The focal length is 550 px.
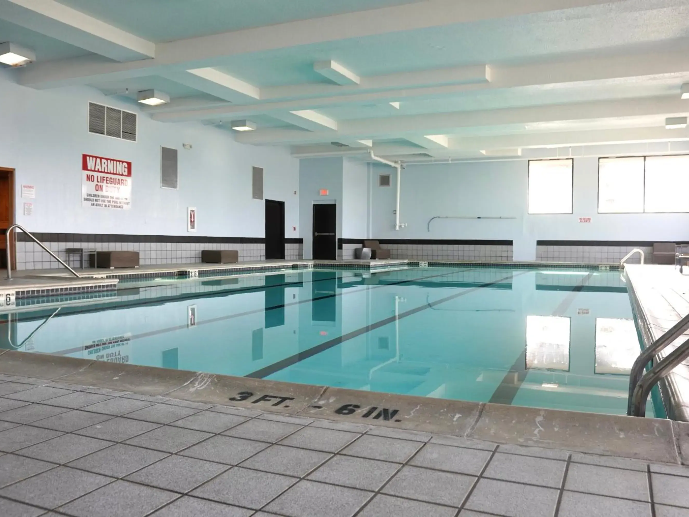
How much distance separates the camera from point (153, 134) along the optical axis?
10.8 m

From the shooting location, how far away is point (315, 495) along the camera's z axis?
4.34ft

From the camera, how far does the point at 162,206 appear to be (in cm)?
1110

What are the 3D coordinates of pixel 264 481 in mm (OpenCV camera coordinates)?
(-203, 564, 1404)

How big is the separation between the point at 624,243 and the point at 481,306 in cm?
967

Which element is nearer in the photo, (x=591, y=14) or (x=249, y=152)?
(x=591, y=14)

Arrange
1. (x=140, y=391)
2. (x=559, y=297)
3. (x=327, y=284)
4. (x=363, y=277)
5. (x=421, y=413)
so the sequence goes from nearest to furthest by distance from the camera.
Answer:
(x=421, y=413)
(x=140, y=391)
(x=559, y=297)
(x=327, y=284)
(x=363, y=277)

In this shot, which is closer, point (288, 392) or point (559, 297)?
point (288, 392)

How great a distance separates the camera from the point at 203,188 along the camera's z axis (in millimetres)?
12116

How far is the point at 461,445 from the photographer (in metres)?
1.66

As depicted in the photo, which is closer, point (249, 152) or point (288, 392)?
point (288, 392)

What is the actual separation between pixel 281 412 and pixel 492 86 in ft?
23.2

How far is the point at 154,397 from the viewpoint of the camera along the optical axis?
2218 millimetres

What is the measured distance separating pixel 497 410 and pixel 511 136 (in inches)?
461

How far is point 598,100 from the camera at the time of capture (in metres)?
9.49

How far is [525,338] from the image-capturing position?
4.43m

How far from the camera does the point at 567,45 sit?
6.80 m

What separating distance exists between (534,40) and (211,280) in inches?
248

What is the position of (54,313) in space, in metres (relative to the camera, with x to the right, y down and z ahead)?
(-2.86, 0.55, 5.50)

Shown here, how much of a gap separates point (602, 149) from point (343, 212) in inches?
273

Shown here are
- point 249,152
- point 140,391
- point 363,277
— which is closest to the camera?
point 140,391

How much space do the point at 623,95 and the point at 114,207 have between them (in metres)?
8.98

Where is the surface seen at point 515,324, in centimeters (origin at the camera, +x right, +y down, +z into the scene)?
(160, 62, 515)
